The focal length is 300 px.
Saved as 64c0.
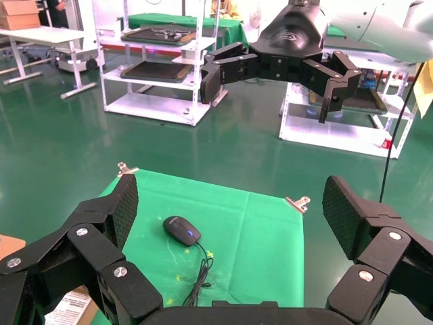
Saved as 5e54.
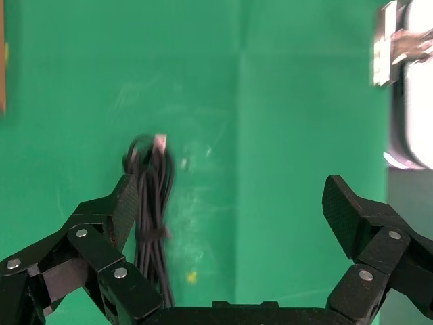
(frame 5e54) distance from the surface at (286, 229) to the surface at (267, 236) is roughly 0.02 metres
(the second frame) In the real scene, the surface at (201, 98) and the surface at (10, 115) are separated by 0.20 metres, point to point.
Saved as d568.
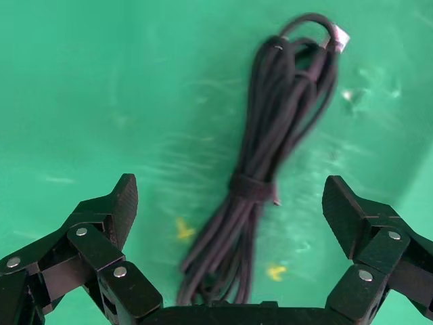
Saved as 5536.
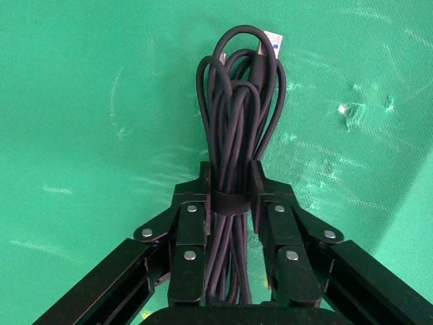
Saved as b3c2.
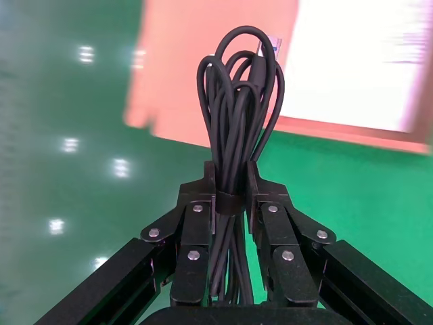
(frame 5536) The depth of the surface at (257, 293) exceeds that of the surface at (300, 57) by 0.03 metres.
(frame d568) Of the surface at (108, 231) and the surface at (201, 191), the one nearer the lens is the surface at (108, 231).
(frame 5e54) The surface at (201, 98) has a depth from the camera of 0.32 metres.
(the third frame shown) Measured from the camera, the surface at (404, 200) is 0.18 metres away.
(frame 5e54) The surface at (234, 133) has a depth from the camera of 0.32 metres.
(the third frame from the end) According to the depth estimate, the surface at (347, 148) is 0.18 metres from the camera.
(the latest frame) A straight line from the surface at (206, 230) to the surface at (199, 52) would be 0.36 metres long.
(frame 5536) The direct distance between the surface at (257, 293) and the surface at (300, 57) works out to 0.15 metres.
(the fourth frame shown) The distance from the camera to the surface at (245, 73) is 0.16 metres.
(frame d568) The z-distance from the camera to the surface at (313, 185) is 0.18 metres.
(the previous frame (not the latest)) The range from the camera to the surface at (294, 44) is 0.16 metres.
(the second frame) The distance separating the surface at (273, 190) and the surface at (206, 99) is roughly 0.12 metres.
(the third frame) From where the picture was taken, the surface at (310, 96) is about 0.16 metres away.
